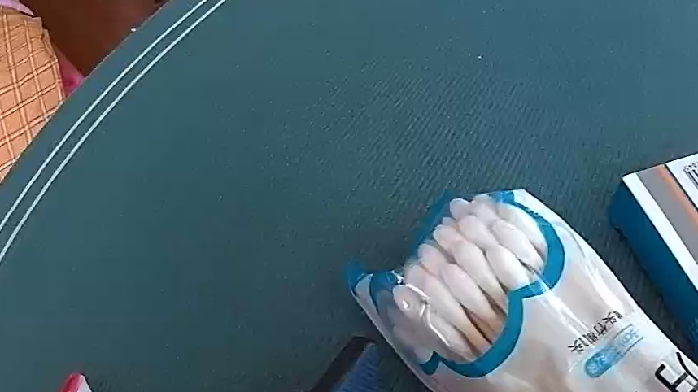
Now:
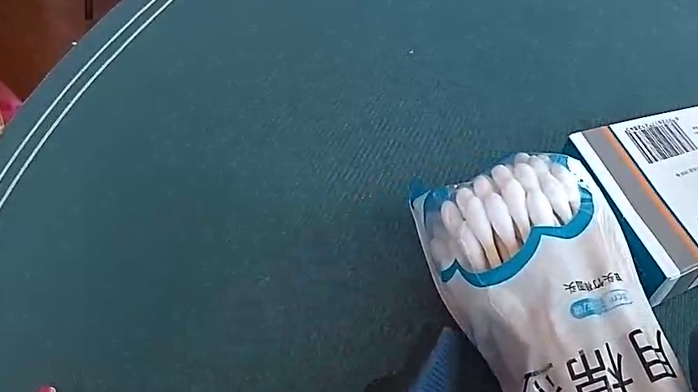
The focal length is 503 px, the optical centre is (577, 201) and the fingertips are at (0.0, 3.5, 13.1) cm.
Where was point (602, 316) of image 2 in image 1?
[620, 364]
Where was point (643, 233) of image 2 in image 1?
out of view
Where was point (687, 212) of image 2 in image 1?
out of view
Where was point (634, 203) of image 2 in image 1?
[696, 256]
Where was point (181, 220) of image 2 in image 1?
[234, 219]
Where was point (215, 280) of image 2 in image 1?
[267, 285]
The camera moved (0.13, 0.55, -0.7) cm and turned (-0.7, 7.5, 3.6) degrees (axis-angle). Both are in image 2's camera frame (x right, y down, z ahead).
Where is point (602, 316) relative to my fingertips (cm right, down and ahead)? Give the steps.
Match in image 1: (620, 364)
Lens distortion: too large to triangulate
Estimated depth: about 11.0 cm
Right of the camera = (x - centre x) * depth / focal length = (602 - 577) * 11.0 / 503 = 0.5 cm
Down from the camera = (y - centre y) * depth / focal length = (316 - 201) * 11.0 / 503 = 2.5 cm
From the fingertips = (right, down, depth) - fingertips = (0.5, 2.5, 11.0) - (0.0, 3.5, 13.1) = (0.5, -1.0, -2.1) cm
Is that point where the fingertips would close? maybe
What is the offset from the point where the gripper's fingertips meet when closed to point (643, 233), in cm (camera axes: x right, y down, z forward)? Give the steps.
Match in image 1: out of view, so can't triangulate
Estimated depth: about 15.6 cm
Right of the camera = (x - centre x) * depth / focal length = (643 - 577) * 15.6 / 503 = 2.0 cm
Down from the camera = (y - centre y) * depth / focal length = (233 - 201) * 15.6 / 503 = 1.0 cm
From the fingertips = (right, down, depth) - fingertips = (2.0, 1.0, 15.6) - (0.0, 3.5, 13.1) = (2.0, -2.5, 2.5) cm
Is that point where the fingertips would close? no
